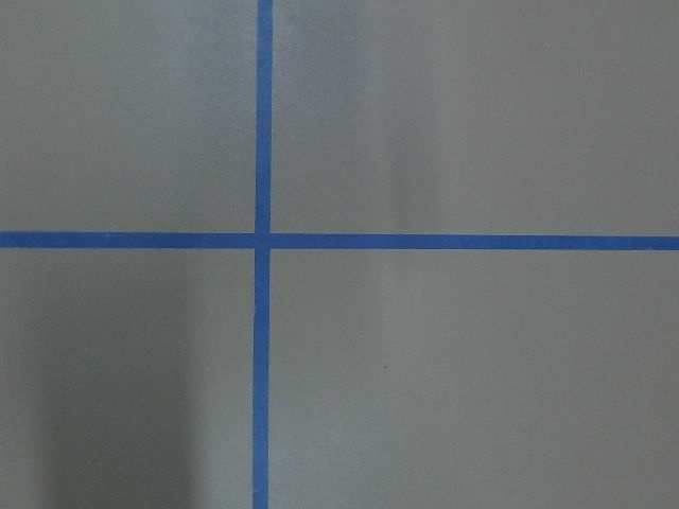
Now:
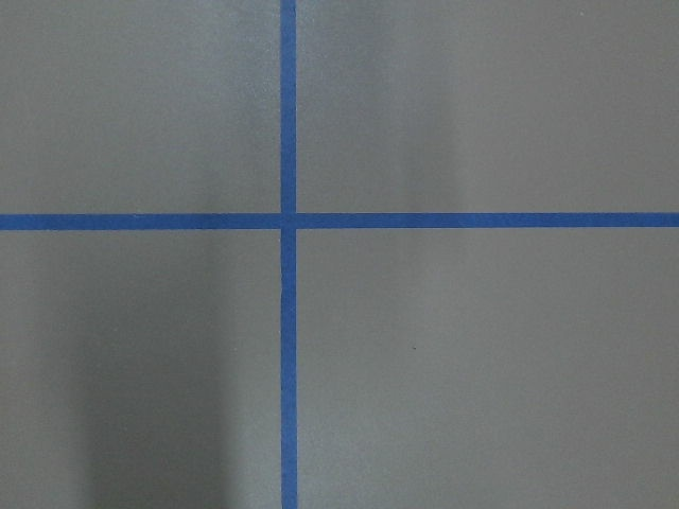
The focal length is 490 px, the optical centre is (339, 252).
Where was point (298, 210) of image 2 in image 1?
[272, 230]
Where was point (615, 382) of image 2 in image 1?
[579, 400]
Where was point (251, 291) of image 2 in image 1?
[224, 310]
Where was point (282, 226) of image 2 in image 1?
[256, 246]
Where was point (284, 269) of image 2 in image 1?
[258, 289]
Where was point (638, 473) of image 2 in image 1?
[600, 488]
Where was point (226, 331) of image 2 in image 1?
[198, 350]
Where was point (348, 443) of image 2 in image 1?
[319, 462]
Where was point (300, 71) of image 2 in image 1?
[276, 93]
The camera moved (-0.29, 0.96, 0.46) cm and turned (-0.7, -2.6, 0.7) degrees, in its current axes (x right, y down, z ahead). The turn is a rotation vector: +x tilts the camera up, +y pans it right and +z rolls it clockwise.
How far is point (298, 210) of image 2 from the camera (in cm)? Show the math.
Match in image 1: (272, 230)
Lens distortion: small
Without the rotation = (272, 230) rotated by (0.7, 2.6, -0.7) degrees = (294, 225)
Disparity in y = 225 - 210 = 15 px
Pixels from centre = 225 - 252 = -27 px
Depth = (focal length · move down - pixels from centre · move ahead) / disparity = (490 · 0.96 - (-27) · 0.46) / 15 = (470.4 - (-12.42)) / 15 = 482.82 / 15 = 32.2 cm
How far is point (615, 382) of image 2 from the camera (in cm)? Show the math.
Match in image 1: (579, 400)
Lens distortion: small
Without the rotation = (579, 400) rotated by (0.7, 2.6, -0.7) degrees = (608, 394)
Disparity in y = 394 - 382 = 12 px
Pixels from centre = 394 - 252 = 142 px
Depth = (focal length · move down - pixels from centre · move ahead) / disparity = (490 · 0.96 - 142 · 0.46) / 12 = (470.4 - 65.32) / 12 = 405.08 / 12 = 33.8 cm
